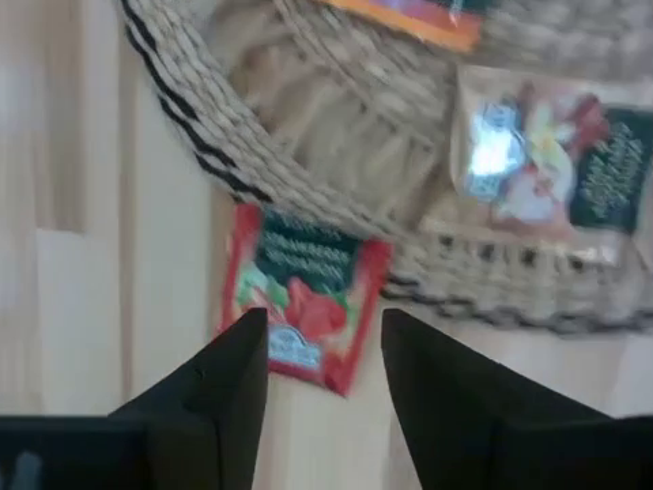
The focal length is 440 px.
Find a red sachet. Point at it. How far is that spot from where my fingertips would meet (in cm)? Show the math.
Where the fingertips would meet: at (325, 324), depth ~ 10.9 cm
Red sachet: at (306, 271), depth ~ 18.5 cm
Forward = object depth - fingertip depth = 18.5 - 10.9 = 7.6 cm
Right of the fingertips ~ 0.0 cm
Down from the fingertips ~ -0.9 cm
Total distance = sqrt(forward**2 + right**2 + down**2) = sqrt(7.6**2 + 0.0**2 + (-0.9)**2) = 7.7 cm
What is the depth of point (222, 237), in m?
0.193
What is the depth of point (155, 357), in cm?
21.4
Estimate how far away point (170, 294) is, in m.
0.205
